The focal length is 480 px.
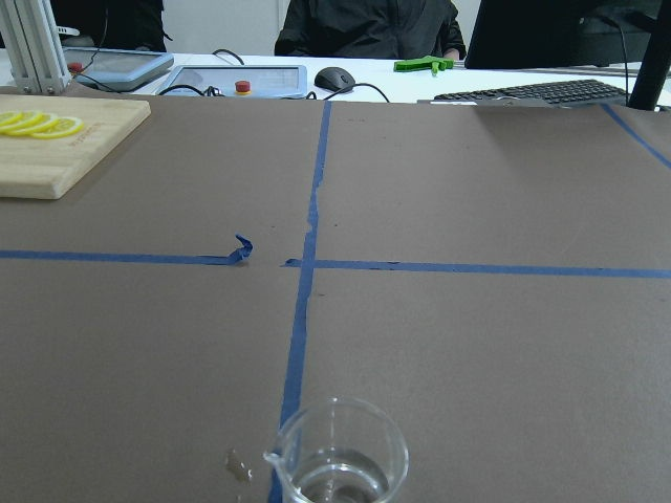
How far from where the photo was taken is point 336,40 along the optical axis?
4.915 feet

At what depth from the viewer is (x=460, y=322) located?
33.2cm

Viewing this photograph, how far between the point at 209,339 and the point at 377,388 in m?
0.112

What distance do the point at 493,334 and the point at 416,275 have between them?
76 millimetres

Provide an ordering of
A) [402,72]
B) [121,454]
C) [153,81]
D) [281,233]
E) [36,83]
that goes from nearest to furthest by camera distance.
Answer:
1. [121,454]
2. [281,233]
3. [36,83]
4. [153,81]
5. [402,72]

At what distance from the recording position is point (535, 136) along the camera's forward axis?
61.6 cm

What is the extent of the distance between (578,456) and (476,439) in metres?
0.052

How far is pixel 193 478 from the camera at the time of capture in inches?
9.25

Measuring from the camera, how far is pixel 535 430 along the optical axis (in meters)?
0.264

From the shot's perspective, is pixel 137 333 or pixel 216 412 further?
pixel 137 333

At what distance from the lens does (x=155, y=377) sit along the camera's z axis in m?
0.285

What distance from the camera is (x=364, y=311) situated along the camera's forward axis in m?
0.338

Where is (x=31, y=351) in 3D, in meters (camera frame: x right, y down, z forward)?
(-0.188, 0.063, 0.299)

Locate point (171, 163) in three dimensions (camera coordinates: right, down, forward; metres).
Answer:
(-0.178, -0.092, 0.522)

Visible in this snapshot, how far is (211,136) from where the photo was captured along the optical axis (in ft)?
1.917

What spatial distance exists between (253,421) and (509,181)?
37.4 centimetres

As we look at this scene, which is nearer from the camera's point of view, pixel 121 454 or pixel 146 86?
pixel 121 454

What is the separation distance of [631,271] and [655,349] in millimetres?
88

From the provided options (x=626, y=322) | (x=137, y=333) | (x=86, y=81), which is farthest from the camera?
(x=86, y=81)

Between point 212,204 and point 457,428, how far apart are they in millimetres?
297

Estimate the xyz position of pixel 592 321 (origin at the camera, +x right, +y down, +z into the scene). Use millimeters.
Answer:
(178, 50, 337)

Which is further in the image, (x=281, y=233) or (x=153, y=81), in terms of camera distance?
(x=153, y=81)

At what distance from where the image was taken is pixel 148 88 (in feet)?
3.508
